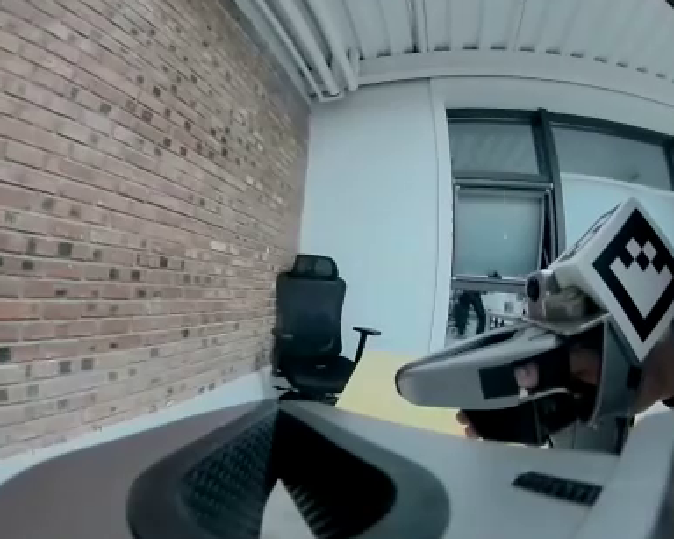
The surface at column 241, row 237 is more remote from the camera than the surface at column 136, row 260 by 2ft.
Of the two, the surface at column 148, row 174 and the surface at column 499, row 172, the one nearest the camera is the surface at column 148, row 174.
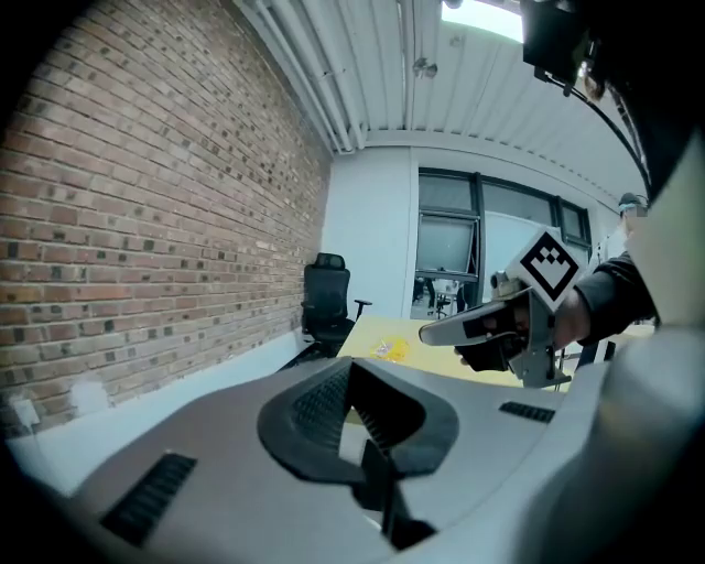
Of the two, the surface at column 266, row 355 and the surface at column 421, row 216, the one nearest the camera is the surface at column 266, row 355.
